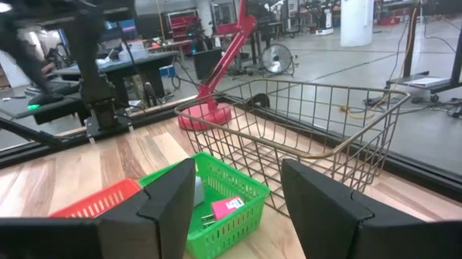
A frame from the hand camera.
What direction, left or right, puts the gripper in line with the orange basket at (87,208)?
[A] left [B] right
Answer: A
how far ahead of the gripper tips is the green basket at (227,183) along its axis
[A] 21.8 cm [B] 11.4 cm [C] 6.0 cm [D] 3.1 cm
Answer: A
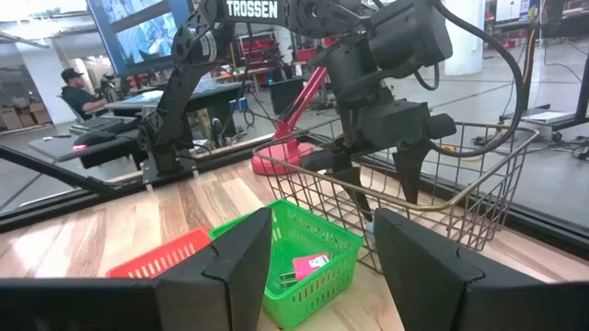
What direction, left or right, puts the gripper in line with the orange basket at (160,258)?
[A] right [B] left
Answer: B
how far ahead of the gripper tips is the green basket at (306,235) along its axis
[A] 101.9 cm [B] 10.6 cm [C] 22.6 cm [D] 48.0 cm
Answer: C
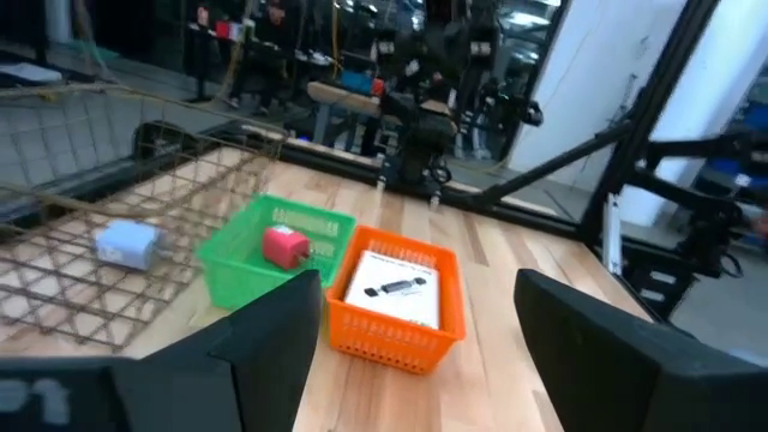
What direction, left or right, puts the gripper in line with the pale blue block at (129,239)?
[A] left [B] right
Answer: A
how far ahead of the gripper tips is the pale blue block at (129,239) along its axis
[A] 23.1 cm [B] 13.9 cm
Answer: A
